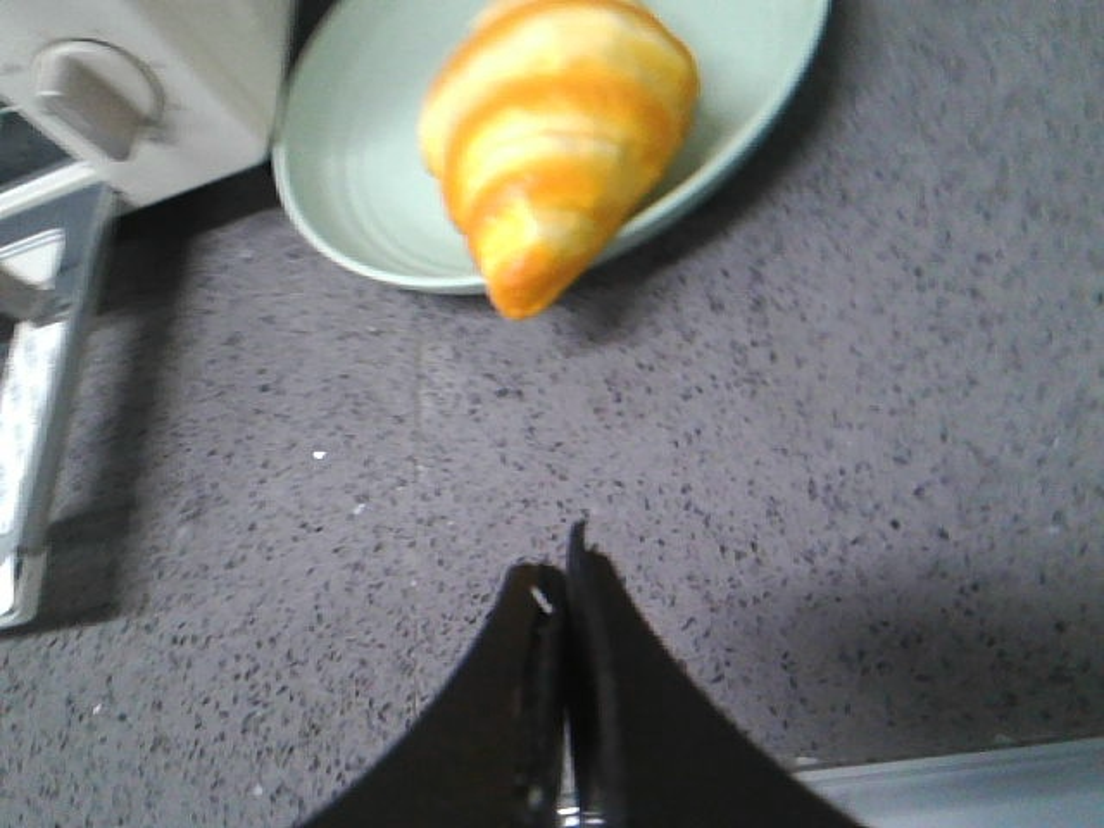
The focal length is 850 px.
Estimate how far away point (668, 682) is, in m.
0.082
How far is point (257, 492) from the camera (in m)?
0.277
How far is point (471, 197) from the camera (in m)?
0.221
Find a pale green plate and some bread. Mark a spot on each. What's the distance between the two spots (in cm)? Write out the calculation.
Pale green plate: pixel (352, 164), depth ≈ 31.8 cm
Bread: pixel (556, 138), depth ≈ 21.5 cm
Offset across the image ≈ 7.8 cm
Depth offset = 31.8 - 21.5 = 10.3 cm
Distance = √(offset across the image² + depth offset²) = √(7.8² + 10.3²) = 12.9 cm
